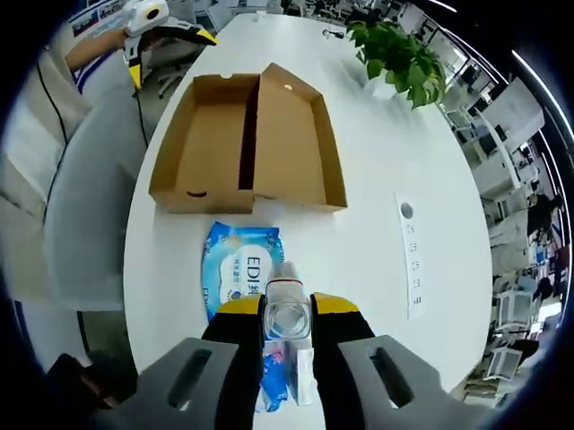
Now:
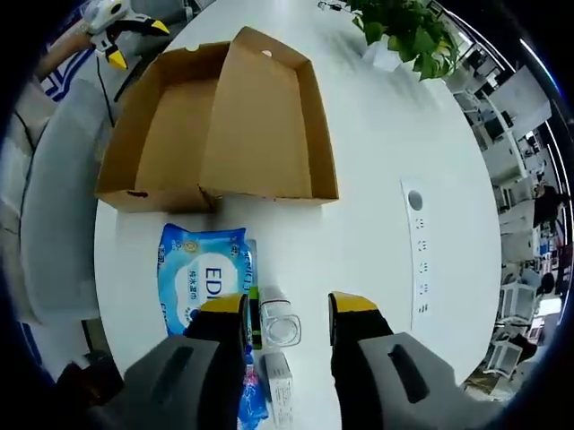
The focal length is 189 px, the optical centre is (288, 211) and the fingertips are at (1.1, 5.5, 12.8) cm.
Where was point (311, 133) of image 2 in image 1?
[324, 154]
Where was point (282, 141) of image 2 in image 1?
[304, 160]
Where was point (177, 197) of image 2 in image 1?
[221, 199]
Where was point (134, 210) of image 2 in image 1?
[177, 210]
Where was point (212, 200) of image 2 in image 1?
[252, 203]
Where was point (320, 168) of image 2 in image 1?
[332, 182]
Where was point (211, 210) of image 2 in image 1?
[248, 211]
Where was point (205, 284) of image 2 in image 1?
[247, 270]
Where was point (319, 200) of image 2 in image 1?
[332, 207]
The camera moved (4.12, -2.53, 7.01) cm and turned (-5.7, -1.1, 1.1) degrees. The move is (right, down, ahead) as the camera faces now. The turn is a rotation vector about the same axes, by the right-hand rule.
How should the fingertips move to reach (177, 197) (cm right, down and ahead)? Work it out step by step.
Same point in image 1: (221, 199)
Lens distortion: too large to triangulate
Depth ≈ 17.6 cm
Right of the camera ≈ -11.8 cm
Down from the camera ≈ -1.5 cm
Offset = (right, down, depth) - fingertips = (-11.8, -1.5, 17.6) - (1.1, 5.5, 12.8) = (-12.9, -7.0, 4.8) cm
Would the fingertips close on that exact spot? no
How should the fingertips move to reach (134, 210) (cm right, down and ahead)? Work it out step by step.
Same point in image 1: (177, 210)
Lens distortion: too large to triangulate
Depth ≈ 20.5 cm
Right of the camera ≈ -22.1 cm
Down from the camera ≈ -0.3 cm
Offset = (right, down, depth) - fingertips = (-22.1, -0.3, 20.5) - (1.1, 5.5, 12.8) = (-23.2, -5.8, 7.7) cm
Would the fingertips close on that exact spot? no
